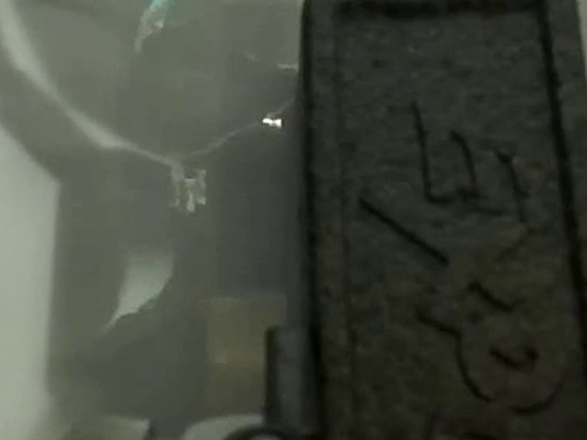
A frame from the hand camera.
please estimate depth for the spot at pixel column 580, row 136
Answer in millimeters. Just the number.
167
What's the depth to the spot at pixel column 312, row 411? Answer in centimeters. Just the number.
14.0
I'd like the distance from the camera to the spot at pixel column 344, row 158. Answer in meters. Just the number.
0.167
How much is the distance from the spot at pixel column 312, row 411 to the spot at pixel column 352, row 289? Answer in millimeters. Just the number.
23
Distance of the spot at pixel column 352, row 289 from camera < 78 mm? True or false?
false
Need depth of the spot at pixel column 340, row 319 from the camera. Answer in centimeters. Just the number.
15.2
